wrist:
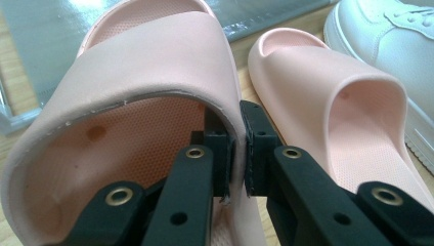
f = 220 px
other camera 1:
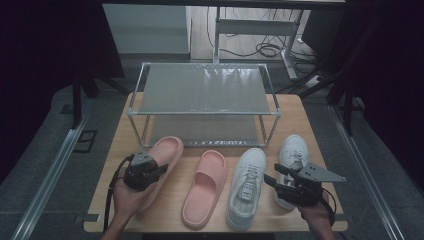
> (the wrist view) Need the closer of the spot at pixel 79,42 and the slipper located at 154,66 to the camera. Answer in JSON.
{"result": "slipper located at 154,66"}
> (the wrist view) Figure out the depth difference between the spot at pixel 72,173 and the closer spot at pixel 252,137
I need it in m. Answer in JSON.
{"result_m": 0.030}
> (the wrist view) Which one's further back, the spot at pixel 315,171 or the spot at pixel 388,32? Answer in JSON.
{"result": "spot at pixel 388,32"}
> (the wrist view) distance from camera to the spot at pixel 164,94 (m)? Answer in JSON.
{"result_m": 0.080}
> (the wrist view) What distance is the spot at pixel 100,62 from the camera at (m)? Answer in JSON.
{"result_m": 0.100}
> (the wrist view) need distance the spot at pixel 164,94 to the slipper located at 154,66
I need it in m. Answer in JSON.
{"result_m": 0.016}
